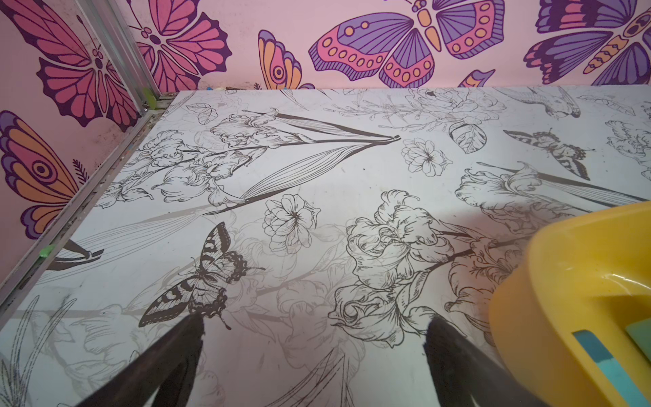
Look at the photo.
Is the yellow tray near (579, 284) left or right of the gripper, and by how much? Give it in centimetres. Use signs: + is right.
20.0
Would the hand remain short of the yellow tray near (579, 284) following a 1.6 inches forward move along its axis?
Yep
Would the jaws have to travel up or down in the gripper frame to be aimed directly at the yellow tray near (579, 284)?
down
